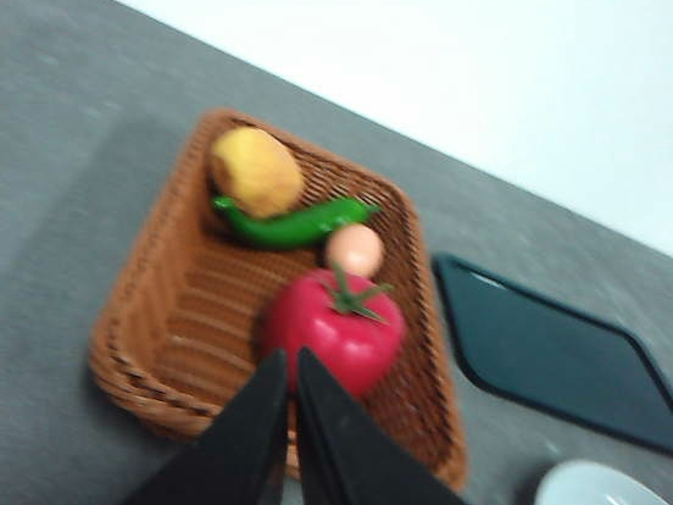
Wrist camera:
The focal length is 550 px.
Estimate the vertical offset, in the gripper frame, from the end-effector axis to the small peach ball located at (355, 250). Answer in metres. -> 0.088 metres down.
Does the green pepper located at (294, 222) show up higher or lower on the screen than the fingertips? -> Higher.
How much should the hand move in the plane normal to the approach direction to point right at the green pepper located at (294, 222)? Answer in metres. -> 0.001 metres to the right, 0.072 metres down.
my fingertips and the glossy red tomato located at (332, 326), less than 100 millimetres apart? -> No.
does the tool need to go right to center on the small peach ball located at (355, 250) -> Yes.
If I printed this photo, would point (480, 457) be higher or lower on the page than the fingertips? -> Lower.
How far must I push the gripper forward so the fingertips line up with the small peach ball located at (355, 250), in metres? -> 0.279 metres.
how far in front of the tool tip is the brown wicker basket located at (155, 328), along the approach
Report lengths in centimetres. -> 17.0 centimetres.
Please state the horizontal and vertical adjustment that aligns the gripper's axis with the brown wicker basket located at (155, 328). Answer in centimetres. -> 7.9 centimetres to the left, 9.1 centimetres down.
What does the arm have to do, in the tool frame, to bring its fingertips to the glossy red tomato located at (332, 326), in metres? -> 0.020 metres to the right, 0.080 metres down, 0.155 metres forward.
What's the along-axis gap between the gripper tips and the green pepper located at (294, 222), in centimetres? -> 29.5 centimetres.
